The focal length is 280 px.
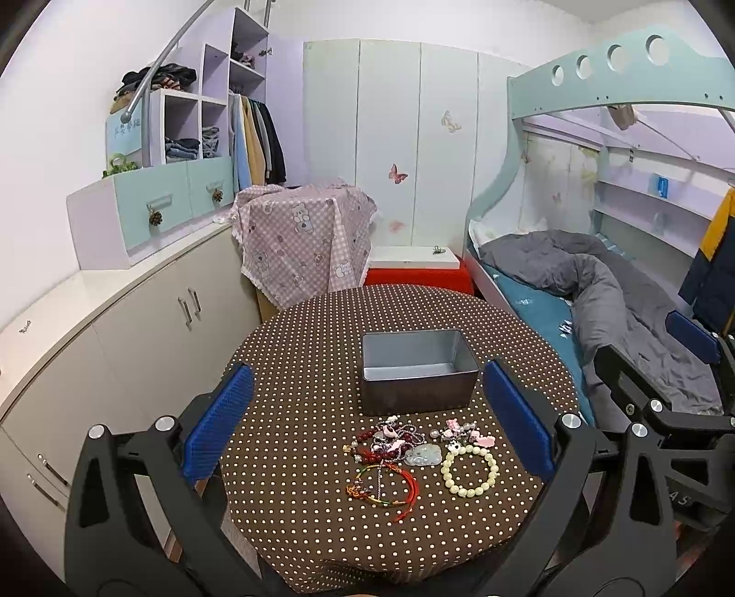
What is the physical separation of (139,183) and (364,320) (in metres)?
0.80

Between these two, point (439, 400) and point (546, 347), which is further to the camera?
point (546, 347)

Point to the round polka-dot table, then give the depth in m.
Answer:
(298, 348), 0.457 m

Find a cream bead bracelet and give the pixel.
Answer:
(468,469)

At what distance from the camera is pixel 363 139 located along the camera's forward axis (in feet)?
5.38

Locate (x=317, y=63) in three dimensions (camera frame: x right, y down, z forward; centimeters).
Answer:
(-33.2, -141.9, 139.9)

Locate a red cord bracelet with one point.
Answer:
[384,489]

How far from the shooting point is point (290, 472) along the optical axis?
25.3 centimetres

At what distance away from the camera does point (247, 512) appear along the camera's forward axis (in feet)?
0.65

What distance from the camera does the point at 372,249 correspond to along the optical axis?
1869mm

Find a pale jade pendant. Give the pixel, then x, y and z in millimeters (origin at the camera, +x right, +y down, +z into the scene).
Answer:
(424, 455), at (62, 189, 269)

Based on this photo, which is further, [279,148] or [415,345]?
[279,148]

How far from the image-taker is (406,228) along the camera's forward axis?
6.167 ft

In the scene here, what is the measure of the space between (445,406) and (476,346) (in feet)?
0.53

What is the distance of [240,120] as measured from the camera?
1.11 metres

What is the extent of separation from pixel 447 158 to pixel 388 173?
40.0cm

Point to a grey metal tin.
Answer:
(416, 373)

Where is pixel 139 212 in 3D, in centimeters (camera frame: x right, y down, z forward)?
(-71.2, -22.1, 64.7)

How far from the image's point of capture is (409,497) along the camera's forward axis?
0.737 ft

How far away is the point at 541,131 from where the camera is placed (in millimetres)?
1480

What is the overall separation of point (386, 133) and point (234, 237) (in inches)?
44.66

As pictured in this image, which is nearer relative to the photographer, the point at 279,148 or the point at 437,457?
the point at 437,457

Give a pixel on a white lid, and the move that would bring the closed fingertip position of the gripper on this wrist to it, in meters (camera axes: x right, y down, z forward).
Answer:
(406, 257), offset (0.231, -0.200, 1.607)
